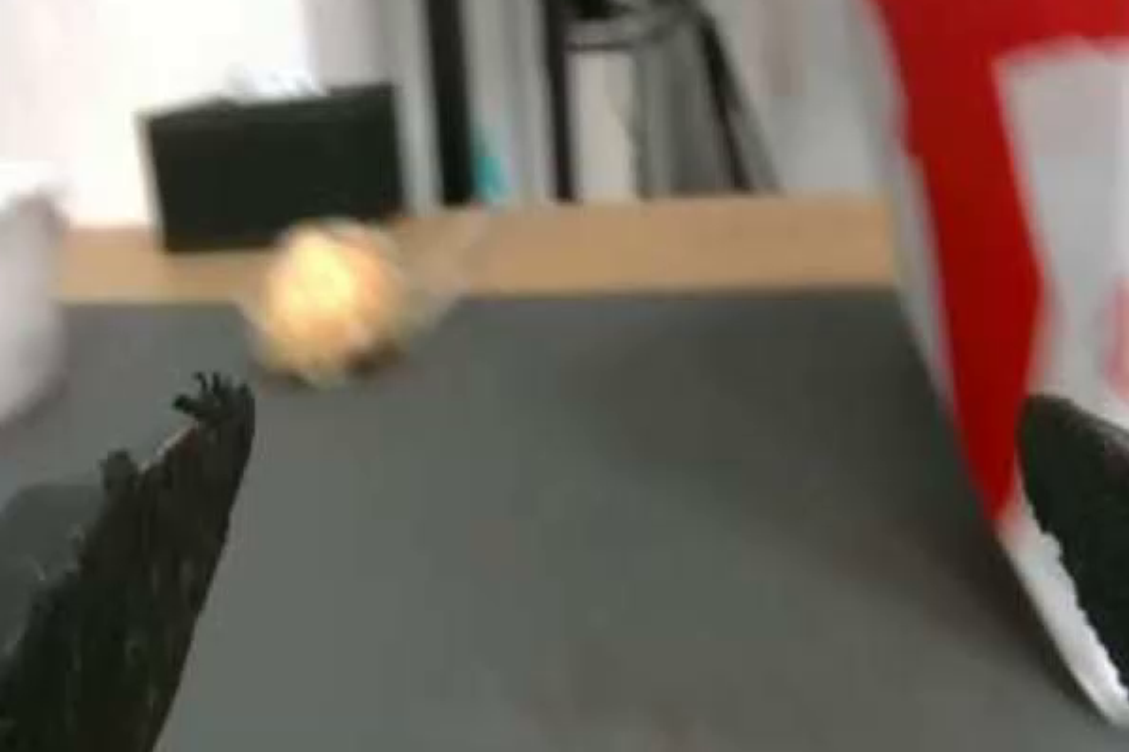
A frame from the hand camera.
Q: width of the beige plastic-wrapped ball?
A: 8.4 cm.
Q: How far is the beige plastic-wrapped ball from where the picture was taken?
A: 51.0 cm.
